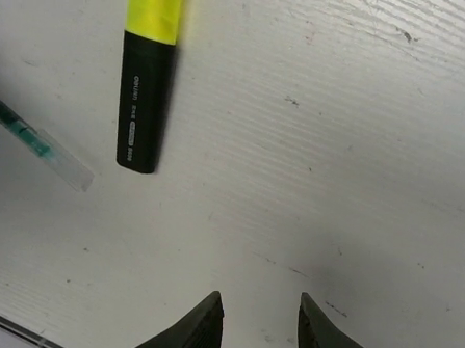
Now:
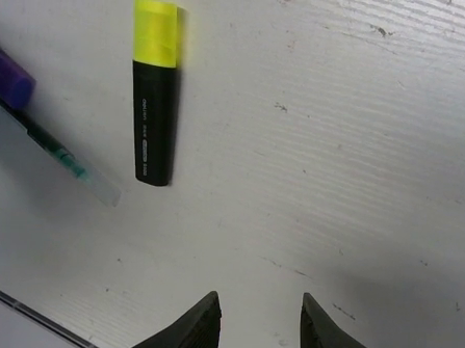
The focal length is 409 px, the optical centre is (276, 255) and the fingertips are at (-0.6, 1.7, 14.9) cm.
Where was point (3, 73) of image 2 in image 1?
out of view
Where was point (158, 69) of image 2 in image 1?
[154, 44]
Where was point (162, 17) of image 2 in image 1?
out of view
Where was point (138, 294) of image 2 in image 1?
[107, 287]
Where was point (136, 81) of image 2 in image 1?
[127, 55]
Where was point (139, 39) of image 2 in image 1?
[135, 8]
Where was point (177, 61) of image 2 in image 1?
[177, 38]
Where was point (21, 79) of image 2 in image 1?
out of view
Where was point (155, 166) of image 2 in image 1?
[142, 151]
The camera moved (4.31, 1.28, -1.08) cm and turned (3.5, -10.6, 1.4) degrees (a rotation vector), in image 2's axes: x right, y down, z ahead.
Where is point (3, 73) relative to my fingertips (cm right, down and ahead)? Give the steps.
Same point in image 1: out of view, so can't triangulate
Depth ≈ 27.7 cm
Right of the camera ≈ -18.8 cm
Down from the camera ≈ -12.6 cm
Offset = (right, down, depth) − fingertips = (-18.8, -12.6, 27.7) − (-0.6, 1.7, 14.9) = (-18.2, -14.3, 12.8) cm
Between the fingers? no
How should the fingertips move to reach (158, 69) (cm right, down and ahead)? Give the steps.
Same point in image 1: (154, 44)
Lens distortion: small
Without the rotation = (154, 44) rotated by (-3.5, 10.6, -1.4) degrees = (231, 84)
Disparity in x = 231 − 158 = 73 px
Pixels from centre = 231 − 276 = -45 px
Depth = (focal length × move right − pixels from centre × move ahead) / disparity = (409 × 4.31 − (-45) × (-1.08)) / 73 = (1762.79 − 48.6) / 73 = 1714.19 / 73 = 23.5 cm
Right of the camera ≈ -6.9 cm
Down from the camera ≈ -10.8 cm
Offset = (right, down, depth) − fingertips = (-6.9, -10.8, 23.5) − (-0.6, 1.7, 14.9) = (-6.3, -12.5, 8.6) cm
Between the fingers? no
